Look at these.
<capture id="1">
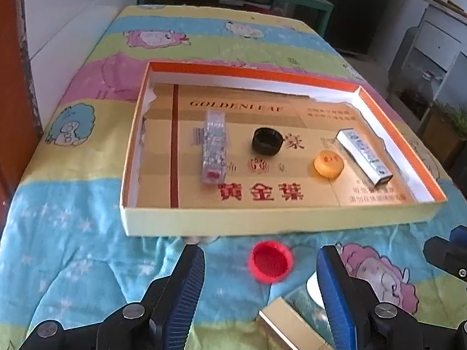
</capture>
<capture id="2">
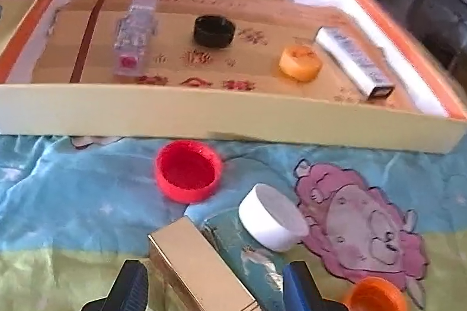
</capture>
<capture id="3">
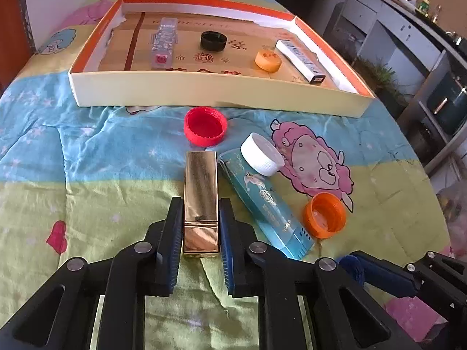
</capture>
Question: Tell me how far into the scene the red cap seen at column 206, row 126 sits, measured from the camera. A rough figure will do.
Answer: 17 centimeters.

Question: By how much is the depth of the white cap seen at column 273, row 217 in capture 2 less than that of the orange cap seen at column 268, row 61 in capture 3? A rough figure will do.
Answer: 8 centimeters.

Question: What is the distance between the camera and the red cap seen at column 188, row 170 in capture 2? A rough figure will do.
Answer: 18 centimeters.

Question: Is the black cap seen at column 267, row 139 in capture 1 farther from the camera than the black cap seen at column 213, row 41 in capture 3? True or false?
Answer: True.

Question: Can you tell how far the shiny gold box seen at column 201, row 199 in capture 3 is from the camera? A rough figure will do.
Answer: 12 centimeters.

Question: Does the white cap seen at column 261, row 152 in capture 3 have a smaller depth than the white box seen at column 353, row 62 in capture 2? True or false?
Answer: True.

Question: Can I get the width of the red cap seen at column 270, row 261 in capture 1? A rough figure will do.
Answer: 3 centimeters.

